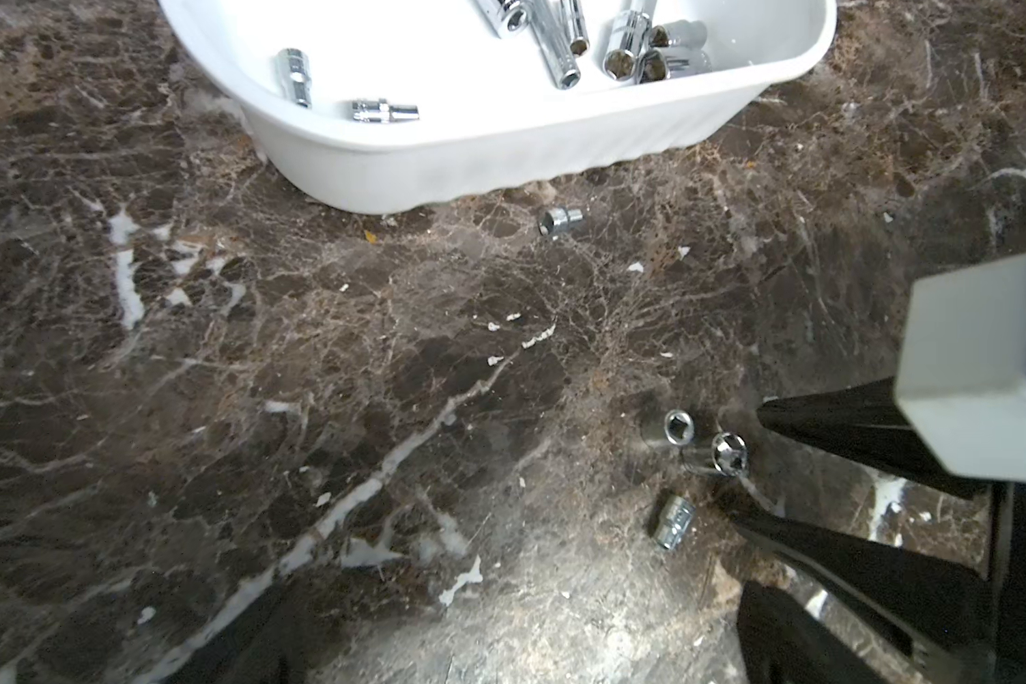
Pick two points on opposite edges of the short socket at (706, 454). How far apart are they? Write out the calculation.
Actual size ≈ 2.7 cm
Edges: (680, 454), (747, 454)
Size in pixels = 747 - 680 = 67 px
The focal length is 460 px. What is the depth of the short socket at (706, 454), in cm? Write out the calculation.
Distance from the camera = focal length × actual size / size in pixels = 460 × 2.7 / 67 = 18.5 cm
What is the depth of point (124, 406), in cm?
14.5
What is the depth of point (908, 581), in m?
0.126
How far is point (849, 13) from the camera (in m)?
0.308
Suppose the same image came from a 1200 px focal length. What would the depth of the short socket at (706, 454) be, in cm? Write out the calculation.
Distance from the camera = focal length × actual size / size in pixels = 1200 × 2.7 / 67 = 48.4 cm
